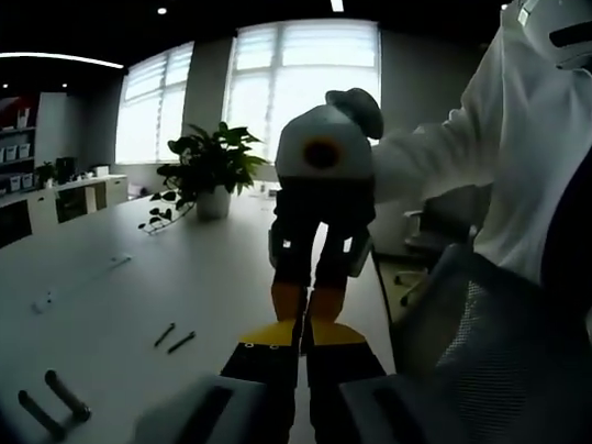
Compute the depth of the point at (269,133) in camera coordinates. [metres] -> About 2.433 metres from the camera.
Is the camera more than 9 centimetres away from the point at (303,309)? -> yes
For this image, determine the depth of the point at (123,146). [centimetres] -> Maybe 305.4 centimetres.
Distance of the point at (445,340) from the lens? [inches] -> 8.7 inches or so.
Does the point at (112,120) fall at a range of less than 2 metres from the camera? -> no
